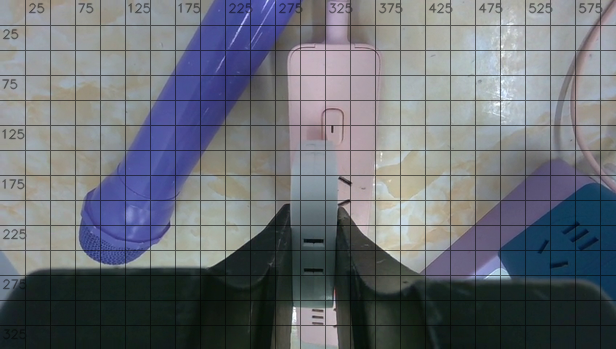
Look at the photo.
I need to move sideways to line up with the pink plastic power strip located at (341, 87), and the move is 0.013 meters to the right.
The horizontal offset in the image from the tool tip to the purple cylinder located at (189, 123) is 0.061 meters to the left.
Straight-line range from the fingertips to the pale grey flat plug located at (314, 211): 0.036 meters.
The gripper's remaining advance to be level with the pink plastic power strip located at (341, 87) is 0.043 meters.
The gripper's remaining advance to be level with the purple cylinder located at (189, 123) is 0.037 meters.
